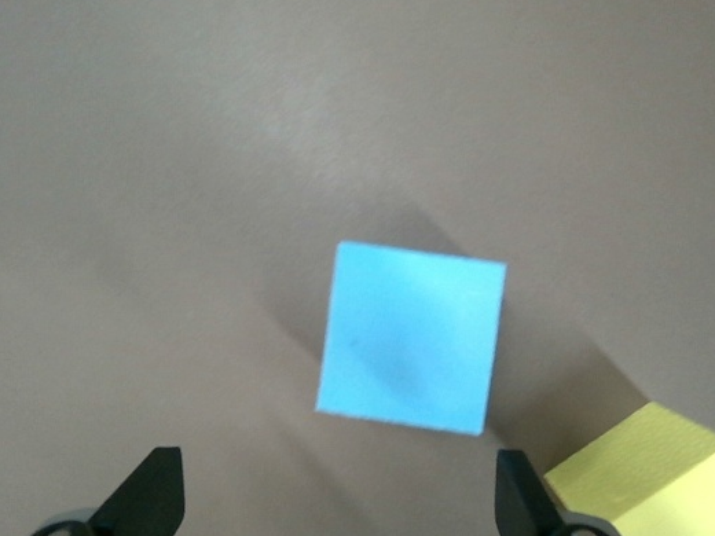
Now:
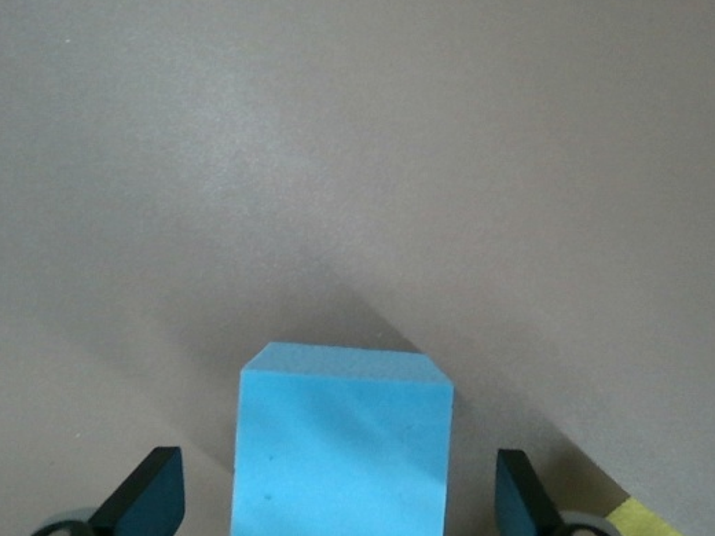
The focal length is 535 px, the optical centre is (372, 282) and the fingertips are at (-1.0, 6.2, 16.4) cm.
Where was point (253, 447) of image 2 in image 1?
[347, 310]
